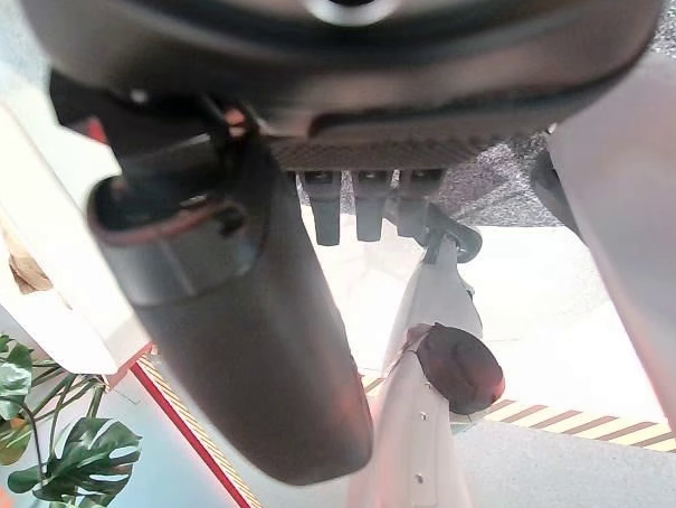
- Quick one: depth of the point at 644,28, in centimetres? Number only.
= 5.3
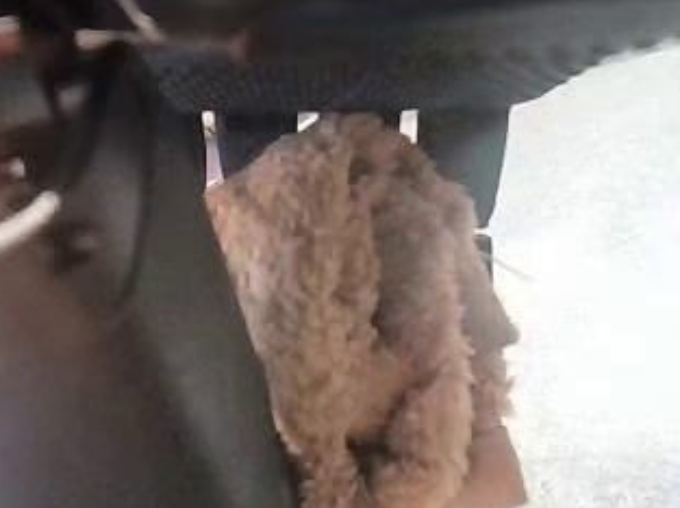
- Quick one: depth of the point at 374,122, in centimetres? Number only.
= 8.6
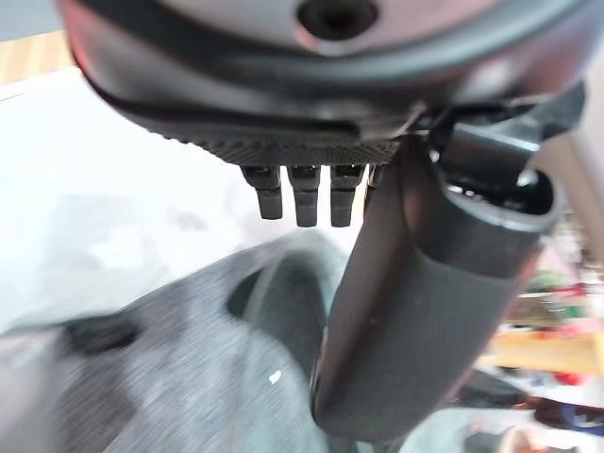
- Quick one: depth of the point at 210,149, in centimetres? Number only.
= 7.7
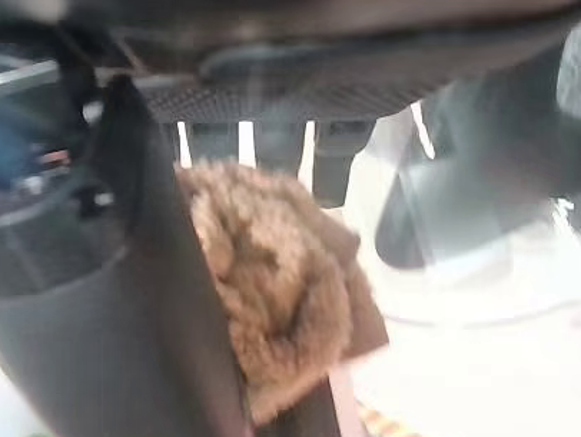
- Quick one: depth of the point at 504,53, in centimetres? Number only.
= 6.3
